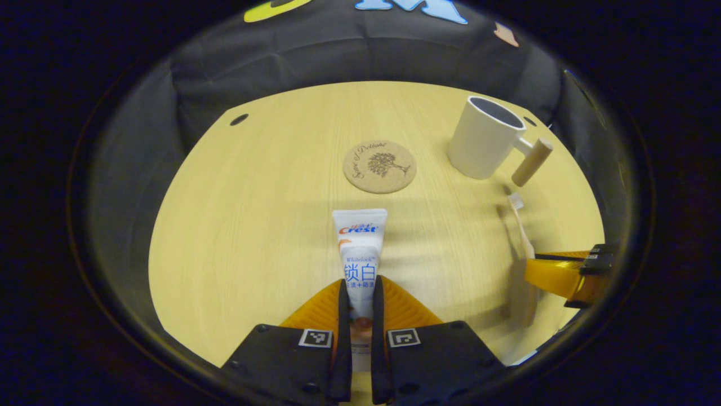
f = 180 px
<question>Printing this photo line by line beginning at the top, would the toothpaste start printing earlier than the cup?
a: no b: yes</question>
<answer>a</answer>
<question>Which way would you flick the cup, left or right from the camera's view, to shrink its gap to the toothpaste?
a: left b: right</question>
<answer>a</answer>
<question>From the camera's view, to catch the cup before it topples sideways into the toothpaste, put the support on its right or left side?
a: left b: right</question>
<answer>a</answer>
